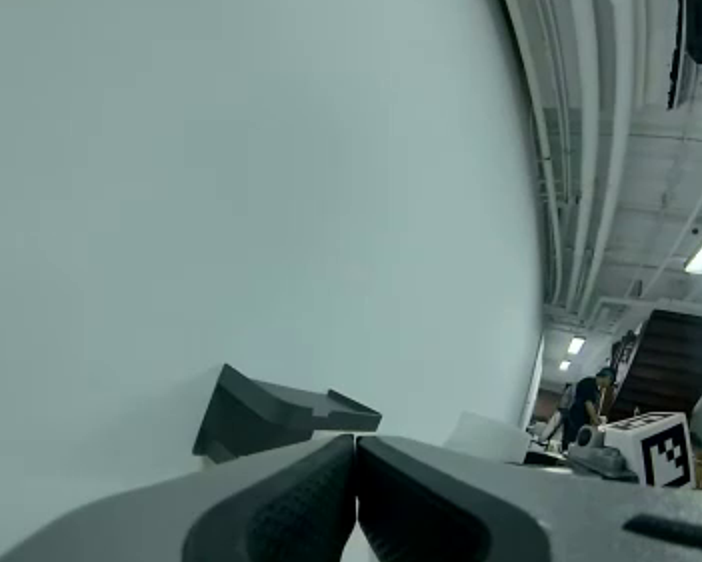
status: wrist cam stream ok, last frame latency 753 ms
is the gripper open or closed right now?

closed

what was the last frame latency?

753 ms

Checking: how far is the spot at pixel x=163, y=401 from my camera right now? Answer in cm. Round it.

22 cm

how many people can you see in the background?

one

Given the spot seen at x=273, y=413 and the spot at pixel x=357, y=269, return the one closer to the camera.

The spot seen at x=273, y=413

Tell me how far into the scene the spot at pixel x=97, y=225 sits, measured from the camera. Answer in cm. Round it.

17 cm

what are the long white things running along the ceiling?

pipes

